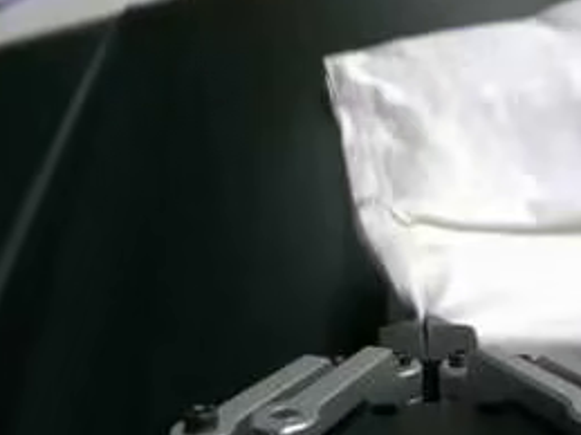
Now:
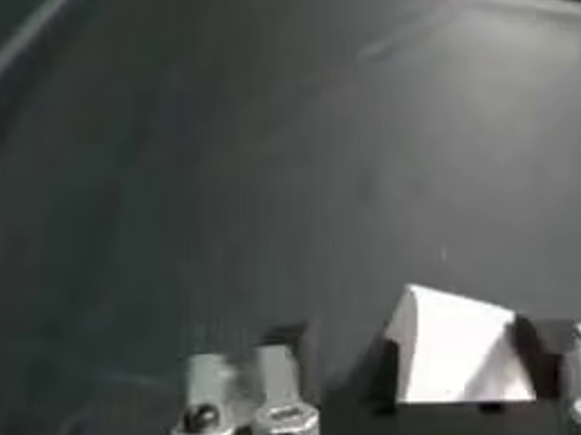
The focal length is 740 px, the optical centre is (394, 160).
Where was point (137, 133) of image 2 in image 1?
[169, 134]
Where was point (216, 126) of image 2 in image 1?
[218, 109]
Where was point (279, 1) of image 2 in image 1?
[237, 18]
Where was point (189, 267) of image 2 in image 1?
[227, 189]
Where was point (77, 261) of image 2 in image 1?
[158, 212]
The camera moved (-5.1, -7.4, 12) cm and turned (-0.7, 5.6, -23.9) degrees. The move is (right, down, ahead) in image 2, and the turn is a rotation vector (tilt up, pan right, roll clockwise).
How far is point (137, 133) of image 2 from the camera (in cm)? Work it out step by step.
Match in image 1: (169, 134)
Lens distortion: small
With the camera's turn undone = (169, 134) rotated by (0.7, -5.6, 23.9) degrees = (122, 17)
Disparity in y = 17 − 133 = -116 px
Pixels from centre = 17 − 160 = -143 px
Depth = (focal length × move down − pixels from centre × move ahead) ÷ disparity = (740 × (-7.4) − (-143) × 12) ÷ (-116) = (-5476 − (-1716)) ÷ (-116) = -3760 ÷ (-116) = 32.4 cm
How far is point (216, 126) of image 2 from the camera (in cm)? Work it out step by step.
Match in image 1: (218, 109)
Lens distortion: small
With the camera's turn undone = (218, 109) rotated by (0.7, -5.6, 23.9) degrees = (180, 15)
Disparity in y = 15 − 126 = -111 px
Pixels from centre = 15 − 160 = -145 px
Depth = (focal length × move down − pixels from centre × move ahead) ÷ disparity = (740 × (-7.4) − (-145) × 12) ÷ (-111) = (-5476 − (-1740)) ÷ (-111) = -3736 ÷ (-111) = 33.7 cm
